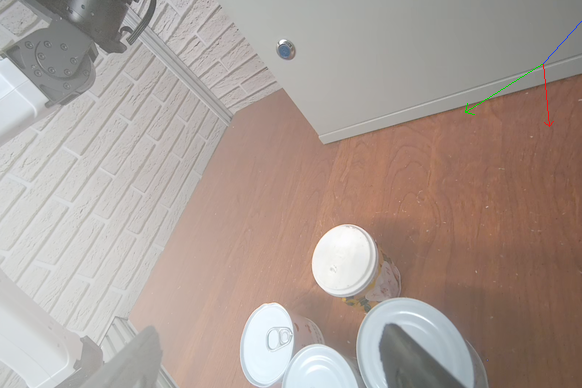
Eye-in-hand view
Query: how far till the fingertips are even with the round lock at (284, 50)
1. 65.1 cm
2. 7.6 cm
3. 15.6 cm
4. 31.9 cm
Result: 4.
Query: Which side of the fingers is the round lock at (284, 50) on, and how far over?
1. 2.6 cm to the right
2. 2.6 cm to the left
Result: 1.
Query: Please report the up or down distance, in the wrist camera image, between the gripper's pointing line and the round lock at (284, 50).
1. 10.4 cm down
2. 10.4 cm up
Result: 2.
